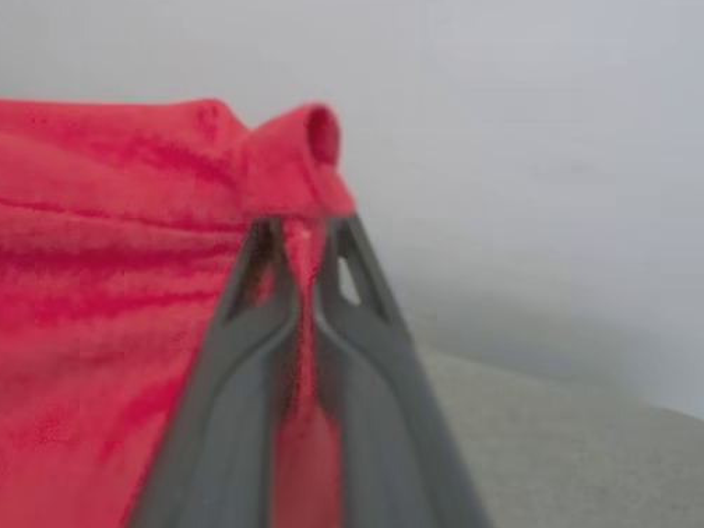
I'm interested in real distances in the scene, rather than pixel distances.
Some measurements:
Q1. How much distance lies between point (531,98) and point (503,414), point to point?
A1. 18.8 centimeters

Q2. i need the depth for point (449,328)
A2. 61.1 centimeters

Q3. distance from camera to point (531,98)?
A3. 41.4 centimeters

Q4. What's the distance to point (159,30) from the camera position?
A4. 40.5 centimeters

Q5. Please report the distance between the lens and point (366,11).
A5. 38.0 centimeters

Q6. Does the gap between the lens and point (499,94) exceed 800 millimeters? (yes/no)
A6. no

